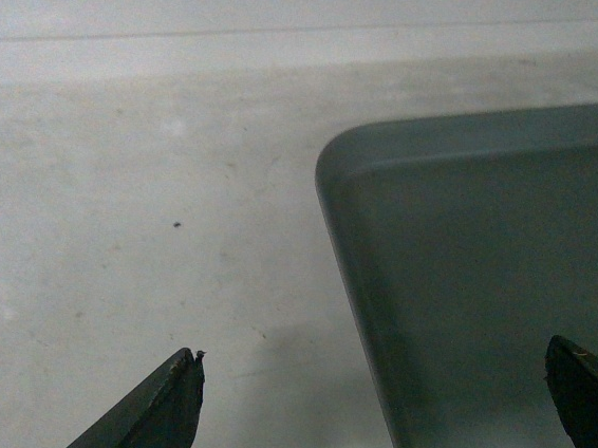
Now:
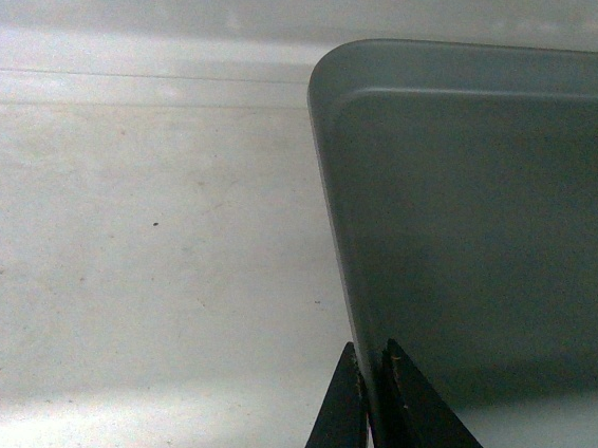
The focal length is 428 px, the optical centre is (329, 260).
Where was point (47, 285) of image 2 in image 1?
[26, 330]
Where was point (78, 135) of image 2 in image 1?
[61, 120]
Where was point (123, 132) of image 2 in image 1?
[119, 110]
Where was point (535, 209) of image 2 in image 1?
out of view
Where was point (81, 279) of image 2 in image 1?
[78, 315]
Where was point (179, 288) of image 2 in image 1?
[223, 315]
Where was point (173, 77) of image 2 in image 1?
[178, 33]
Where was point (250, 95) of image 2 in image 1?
[279, 50]
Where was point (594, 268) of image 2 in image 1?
out of view
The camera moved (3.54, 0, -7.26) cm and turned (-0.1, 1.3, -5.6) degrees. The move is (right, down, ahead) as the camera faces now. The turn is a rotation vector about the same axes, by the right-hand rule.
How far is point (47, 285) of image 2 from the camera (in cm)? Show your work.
In image 1: (26, 330)
Lens distortion: small
Corrected for the turn = (26, 330) rotated by (0.1, -1.3, 5.6) degrees = (6, 300)
Disparity in x = 6 - 47 = -41 px
Pixels from centre = 6 - 329 = -323 px
Depth = (focal length · move right - pixels from centre · move ahead) / disparity = (428 · 3.54 - (-323) · (-7.26)) / (-41) = (1515.12 - 2344.98) / (-41) = -829.86 / (-41) = 20.2 cm
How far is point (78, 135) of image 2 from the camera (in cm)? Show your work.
In image 1: (61, 120)
Lens distortion: small
Corrected for the turn = (61, 120) rotated by (0.1, -1.3, 5.6) degrees = (62, 91)
Disparity in y = 91 - 135 = -44 px
Pixels from centre = 91 - 260 = -169 px
Depth = (focal length · move down - pixels from centre · move ahead) / disparity = (428 · 0 - (-169) · (-7.26)) / (-44) = (0 - 1226.94) / (-44) = -1226.94 / (-44) = 27.9 cm
